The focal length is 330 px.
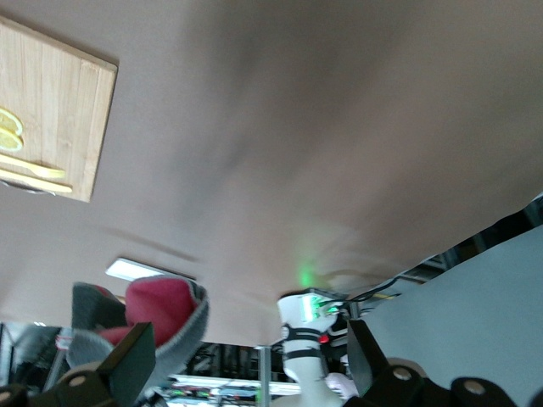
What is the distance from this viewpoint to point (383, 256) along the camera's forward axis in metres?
0.865

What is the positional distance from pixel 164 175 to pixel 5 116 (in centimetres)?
24.6

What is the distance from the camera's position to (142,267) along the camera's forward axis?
88.3 cm

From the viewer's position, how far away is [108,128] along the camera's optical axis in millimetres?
524

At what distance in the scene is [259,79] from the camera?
46.5 cm

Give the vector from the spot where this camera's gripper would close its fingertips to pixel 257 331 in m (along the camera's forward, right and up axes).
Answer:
(1.209, -0.057, -0.473)

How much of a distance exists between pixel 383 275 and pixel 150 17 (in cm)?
84.9

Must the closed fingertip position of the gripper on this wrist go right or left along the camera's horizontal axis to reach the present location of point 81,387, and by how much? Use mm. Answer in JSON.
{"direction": "left", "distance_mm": 48}

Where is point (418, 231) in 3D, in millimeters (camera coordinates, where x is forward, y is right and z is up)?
(771, 342, -64)

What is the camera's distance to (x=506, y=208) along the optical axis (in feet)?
2.307

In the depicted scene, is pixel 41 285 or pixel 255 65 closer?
pixel 255 65

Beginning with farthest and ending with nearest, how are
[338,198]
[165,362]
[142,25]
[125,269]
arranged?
[125,269] > [338,198] > [142,25] > [165,362]

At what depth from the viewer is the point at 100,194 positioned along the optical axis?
651 mm

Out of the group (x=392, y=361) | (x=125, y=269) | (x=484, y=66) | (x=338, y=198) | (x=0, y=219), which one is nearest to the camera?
(x=392, y=361)

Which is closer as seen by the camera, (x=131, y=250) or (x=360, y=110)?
(x=360, y=110)

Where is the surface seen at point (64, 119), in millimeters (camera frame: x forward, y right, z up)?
(497, -319, 130)

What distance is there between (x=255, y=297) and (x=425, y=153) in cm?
71.4

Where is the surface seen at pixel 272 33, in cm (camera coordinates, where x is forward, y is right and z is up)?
(41.5, -0.1, 21.8)

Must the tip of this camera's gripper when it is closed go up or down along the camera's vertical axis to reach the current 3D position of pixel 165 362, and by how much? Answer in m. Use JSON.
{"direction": "down", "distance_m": 0.059}

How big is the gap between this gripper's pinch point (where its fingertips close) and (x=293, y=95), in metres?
0.393

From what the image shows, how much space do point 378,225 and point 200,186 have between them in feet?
1.332

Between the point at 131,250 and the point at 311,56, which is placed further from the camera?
the point at 131,250

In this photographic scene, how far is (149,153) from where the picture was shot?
56.6cm

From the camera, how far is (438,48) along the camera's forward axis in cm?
43.1

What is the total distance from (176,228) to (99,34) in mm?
434

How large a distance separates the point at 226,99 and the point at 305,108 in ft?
0.393

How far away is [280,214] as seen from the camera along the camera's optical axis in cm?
71.1
